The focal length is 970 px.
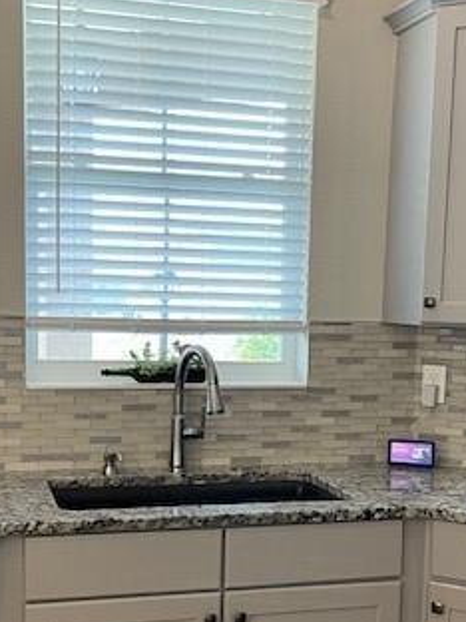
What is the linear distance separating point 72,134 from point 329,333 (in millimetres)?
1015

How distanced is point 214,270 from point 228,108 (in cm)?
50

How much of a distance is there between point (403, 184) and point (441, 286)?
0.39 m

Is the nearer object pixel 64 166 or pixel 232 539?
pixel 232 539

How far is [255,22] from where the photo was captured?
3098 millimetres

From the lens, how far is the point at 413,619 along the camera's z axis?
2.63m

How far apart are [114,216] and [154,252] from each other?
6.4 inches

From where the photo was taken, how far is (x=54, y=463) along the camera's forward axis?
2.89 meters

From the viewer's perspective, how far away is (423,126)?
2976 mm

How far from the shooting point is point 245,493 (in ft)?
9.75

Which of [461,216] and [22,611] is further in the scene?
[461,216]

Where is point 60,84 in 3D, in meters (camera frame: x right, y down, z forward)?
(-0.50, -0.66, 2.91)

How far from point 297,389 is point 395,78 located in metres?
1.04

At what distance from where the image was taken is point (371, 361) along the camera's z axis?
3220 mm

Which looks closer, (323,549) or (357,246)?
(323,549)

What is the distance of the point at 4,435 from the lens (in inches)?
112

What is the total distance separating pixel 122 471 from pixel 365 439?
0.83m

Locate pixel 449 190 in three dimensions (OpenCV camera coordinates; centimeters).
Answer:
(63, -35, 288)

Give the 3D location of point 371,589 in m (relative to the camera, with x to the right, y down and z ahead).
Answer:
(0.37, 0.75, 2.58)

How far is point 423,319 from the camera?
2.93 metres

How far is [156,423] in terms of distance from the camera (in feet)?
9.83
